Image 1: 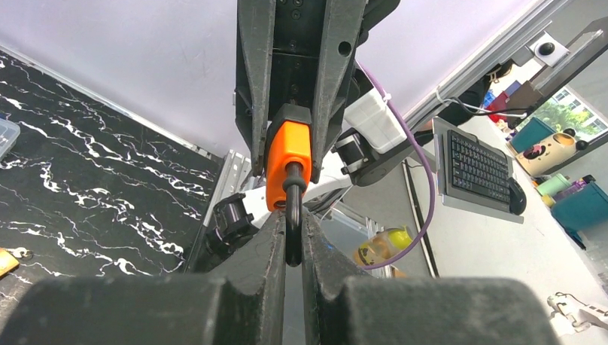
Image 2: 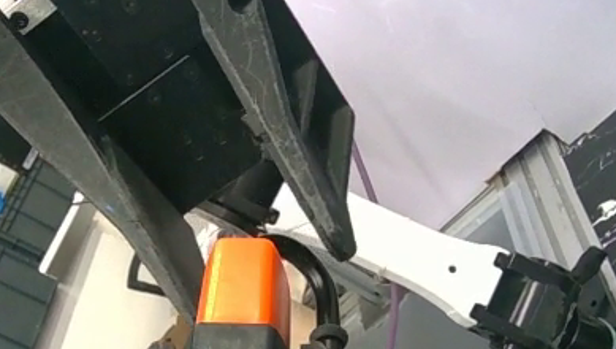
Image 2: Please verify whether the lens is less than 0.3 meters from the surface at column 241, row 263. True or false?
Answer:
true
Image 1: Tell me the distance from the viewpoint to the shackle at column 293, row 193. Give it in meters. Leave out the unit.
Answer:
0.141
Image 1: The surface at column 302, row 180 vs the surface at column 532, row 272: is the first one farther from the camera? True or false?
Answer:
false
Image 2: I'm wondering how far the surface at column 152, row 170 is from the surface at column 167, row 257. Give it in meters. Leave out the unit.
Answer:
0.053
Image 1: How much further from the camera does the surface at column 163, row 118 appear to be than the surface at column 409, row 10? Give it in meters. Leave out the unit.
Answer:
0.180
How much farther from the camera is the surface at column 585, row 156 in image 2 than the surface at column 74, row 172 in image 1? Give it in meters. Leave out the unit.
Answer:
0.205
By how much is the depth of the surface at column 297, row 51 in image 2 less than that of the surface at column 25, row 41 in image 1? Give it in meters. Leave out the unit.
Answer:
0.453
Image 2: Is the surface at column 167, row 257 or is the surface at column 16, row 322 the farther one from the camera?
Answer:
surface at column 16, row 322
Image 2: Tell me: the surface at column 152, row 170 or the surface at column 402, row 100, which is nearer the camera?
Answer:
surface at column 152, row 170
